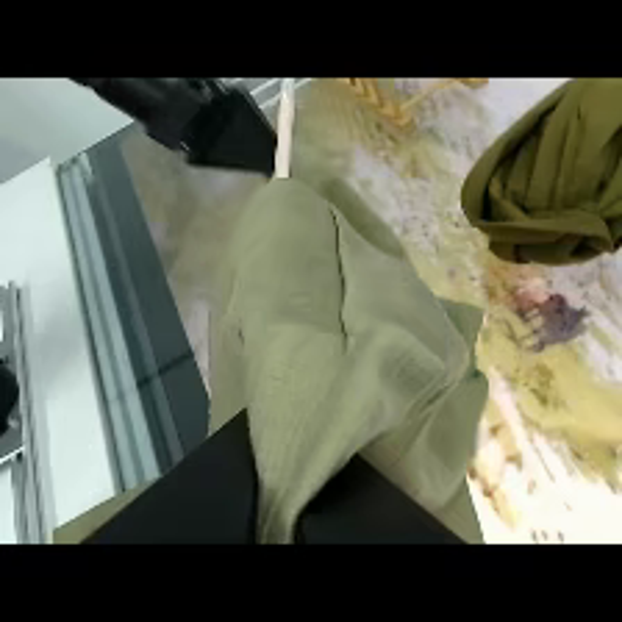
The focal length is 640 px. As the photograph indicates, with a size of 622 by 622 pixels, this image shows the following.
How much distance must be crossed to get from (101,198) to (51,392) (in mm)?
385

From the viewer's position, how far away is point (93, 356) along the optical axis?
0.77 metres

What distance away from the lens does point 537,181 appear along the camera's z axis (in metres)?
0.63

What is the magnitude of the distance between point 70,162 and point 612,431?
0.96 metres

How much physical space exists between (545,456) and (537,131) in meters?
0.39

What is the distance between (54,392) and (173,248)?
0.24m

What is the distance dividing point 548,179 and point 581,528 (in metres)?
0.34

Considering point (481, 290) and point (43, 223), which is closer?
point (481, 290)

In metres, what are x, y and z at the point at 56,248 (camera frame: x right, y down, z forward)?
(-0.312, -0.143, 0.938)

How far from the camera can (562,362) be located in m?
0.54

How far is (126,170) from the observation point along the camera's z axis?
3.355 feet

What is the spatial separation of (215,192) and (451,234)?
0.36m

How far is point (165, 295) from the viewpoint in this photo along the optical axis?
2.598 ft

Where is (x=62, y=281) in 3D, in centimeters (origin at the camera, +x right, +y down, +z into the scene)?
(-28.5, -8.8, 87.9)

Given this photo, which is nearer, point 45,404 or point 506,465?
point 506,465

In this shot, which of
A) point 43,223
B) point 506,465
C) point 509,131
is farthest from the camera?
point 43,223

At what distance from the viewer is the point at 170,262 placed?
2.717 ft

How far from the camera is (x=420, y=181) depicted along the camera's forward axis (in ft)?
2.42

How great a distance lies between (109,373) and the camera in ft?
2.43

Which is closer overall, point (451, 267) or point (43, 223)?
point (451, 267)

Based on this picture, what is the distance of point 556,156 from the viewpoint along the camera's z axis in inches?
24.39

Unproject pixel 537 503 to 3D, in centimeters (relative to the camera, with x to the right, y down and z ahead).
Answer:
(19.7, 11.7, 46.9)

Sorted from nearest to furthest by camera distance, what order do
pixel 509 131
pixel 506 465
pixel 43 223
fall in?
pixel 506 465, pixel 509 131, pixel 43 223
